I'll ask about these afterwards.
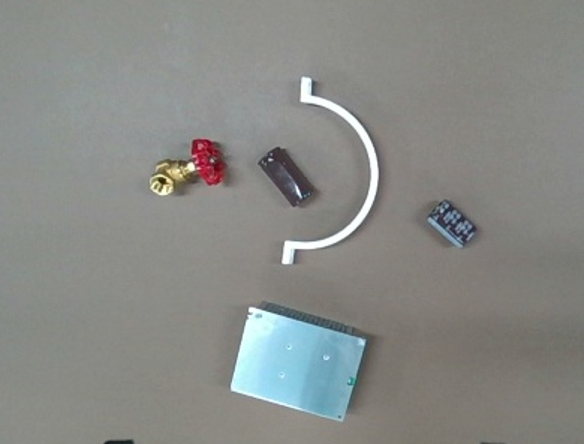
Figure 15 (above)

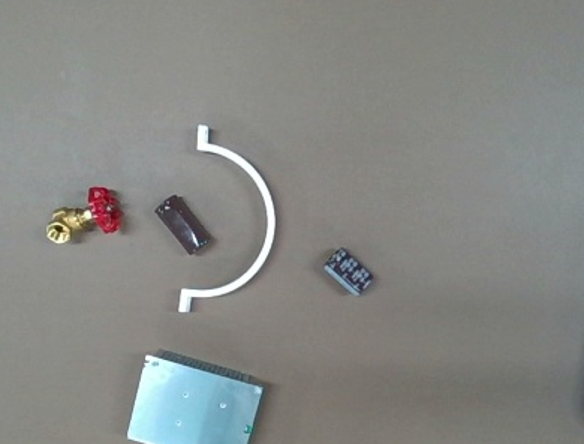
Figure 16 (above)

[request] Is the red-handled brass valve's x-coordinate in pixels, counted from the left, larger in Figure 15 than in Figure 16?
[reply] yes
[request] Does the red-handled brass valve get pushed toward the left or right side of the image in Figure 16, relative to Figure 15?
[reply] left
